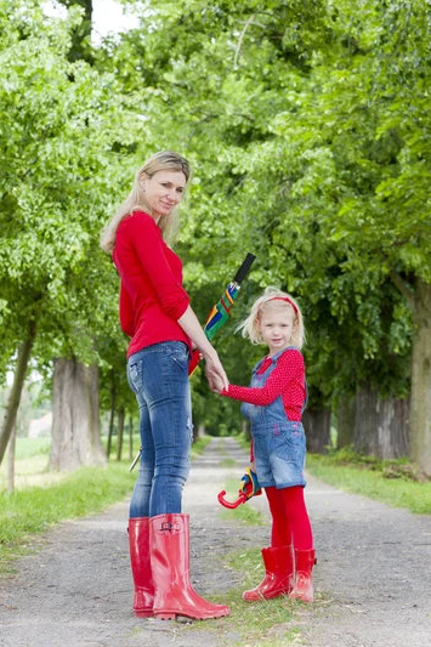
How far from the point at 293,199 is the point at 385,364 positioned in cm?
417

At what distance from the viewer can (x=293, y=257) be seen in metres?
20.2

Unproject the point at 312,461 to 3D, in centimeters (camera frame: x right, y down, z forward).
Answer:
(245, 350, 2505)

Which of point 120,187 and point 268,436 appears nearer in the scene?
point 268,436

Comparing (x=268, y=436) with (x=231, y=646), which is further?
(x=268, y=436)

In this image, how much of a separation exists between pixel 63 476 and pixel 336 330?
6.34 m

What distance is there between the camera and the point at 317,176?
57.4ft

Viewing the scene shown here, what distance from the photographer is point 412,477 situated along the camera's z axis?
16409 mm

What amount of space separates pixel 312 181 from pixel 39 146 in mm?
7206

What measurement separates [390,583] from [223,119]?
16.6 meters

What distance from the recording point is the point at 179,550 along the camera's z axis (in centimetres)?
466

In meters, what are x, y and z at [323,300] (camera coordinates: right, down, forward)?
(2.18, -0.47, 20.01)

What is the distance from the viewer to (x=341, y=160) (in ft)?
60.3

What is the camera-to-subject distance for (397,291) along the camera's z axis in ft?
65.6

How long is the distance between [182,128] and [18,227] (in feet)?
32.1

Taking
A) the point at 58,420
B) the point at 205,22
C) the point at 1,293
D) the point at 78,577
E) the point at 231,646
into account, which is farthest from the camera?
the point at 58,420

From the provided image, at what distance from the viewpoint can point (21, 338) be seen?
12.9 meters

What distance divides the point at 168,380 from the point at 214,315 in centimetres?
55

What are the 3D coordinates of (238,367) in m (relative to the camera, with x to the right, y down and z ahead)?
(0.73, 1.38, 31.39)

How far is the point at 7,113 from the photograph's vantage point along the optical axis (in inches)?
435

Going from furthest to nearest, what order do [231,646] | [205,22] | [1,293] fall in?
1. [1,293]
2. [205,22]
3. [231,646]

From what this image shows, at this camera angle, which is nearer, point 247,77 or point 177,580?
point 177,580

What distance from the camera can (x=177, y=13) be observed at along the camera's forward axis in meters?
20.2
